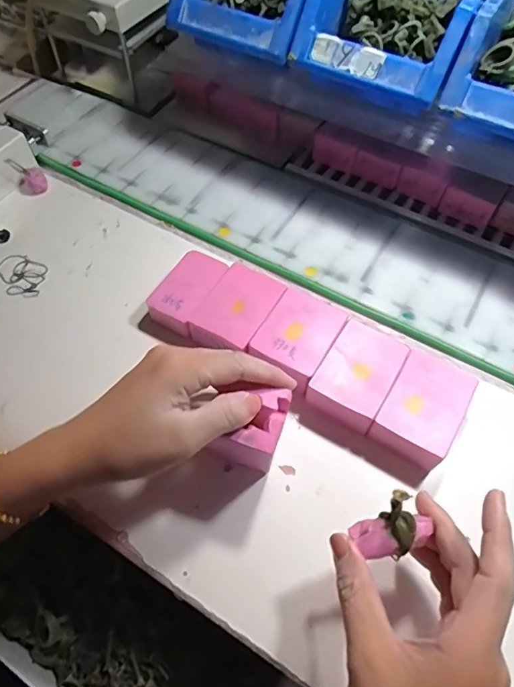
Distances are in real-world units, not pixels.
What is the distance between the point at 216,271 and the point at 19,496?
22.8 centimetres

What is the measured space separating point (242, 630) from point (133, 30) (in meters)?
0.580

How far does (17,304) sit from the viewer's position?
0.427 m

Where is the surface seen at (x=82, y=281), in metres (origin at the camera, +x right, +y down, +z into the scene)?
(-0.162, -0.057, 0.437)

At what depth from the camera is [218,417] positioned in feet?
0.894

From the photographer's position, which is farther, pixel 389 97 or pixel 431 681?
pixel 389 97

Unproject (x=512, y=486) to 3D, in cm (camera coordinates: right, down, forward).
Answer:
(19.1, 10.6, 35.8)

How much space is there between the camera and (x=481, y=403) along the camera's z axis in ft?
1.246

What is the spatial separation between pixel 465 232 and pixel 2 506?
45.5cm

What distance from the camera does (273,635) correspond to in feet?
0.978

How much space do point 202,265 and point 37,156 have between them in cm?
25.3

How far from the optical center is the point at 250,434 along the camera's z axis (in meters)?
0.292

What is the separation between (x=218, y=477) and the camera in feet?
1.143

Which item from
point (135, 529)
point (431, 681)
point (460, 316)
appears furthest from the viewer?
point (460, 316)

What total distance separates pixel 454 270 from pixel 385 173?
129mm

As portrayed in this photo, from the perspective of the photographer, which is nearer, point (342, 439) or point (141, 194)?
point (342, 439)

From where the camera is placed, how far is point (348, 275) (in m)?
0.433

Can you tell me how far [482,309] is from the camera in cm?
41.5

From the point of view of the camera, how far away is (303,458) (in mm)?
355

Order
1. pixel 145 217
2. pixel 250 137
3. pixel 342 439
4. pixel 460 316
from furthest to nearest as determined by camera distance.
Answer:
pixel 250 137
pixel 145 217
pixel 460 316
pixel 342 439

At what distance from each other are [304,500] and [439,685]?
138 millimetres

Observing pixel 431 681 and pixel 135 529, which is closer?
pixel 431 681

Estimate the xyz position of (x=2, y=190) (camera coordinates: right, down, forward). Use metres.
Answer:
(-0.264, -0.158, 0.487)
